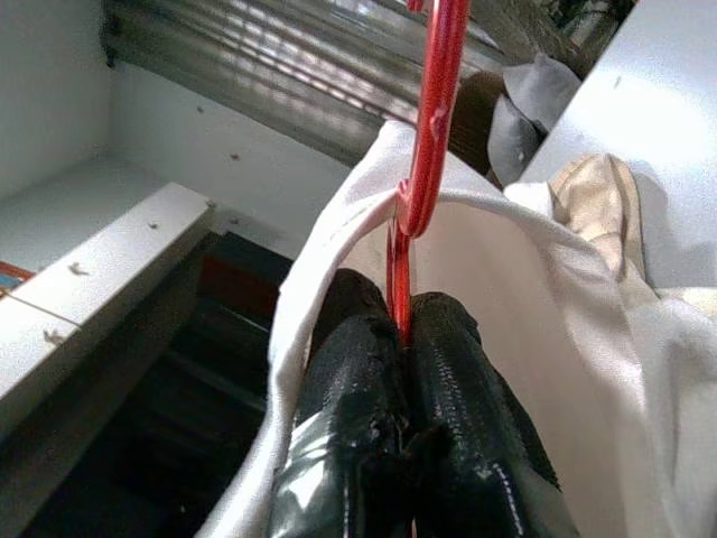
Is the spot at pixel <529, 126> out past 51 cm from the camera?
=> Yes.
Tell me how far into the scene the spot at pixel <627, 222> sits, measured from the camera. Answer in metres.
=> 0.312 m.
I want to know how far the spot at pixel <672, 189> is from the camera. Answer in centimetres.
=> About 30.3 cm from the camera.
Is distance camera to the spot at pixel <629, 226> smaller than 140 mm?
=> No.
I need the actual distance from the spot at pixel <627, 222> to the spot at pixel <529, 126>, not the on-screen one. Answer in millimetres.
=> My estimate is 952 mm.
